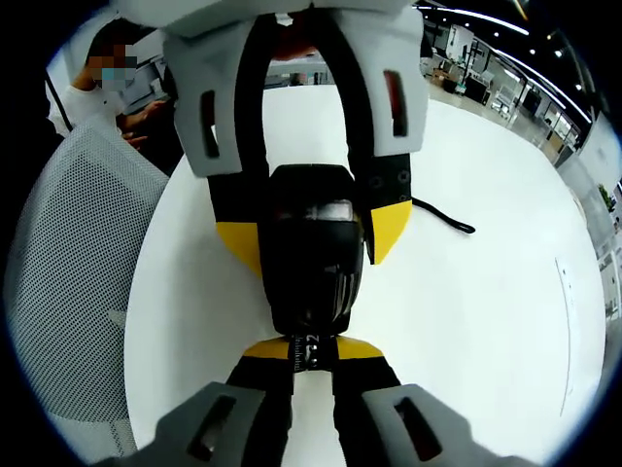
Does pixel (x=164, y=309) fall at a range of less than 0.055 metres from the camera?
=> No.
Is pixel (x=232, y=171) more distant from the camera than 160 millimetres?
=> No.
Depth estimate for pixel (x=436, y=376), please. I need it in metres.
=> 0.108
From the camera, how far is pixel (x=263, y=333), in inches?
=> 5.1
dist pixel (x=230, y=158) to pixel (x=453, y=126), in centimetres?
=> 41.9
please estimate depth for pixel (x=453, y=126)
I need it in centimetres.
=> 28.8
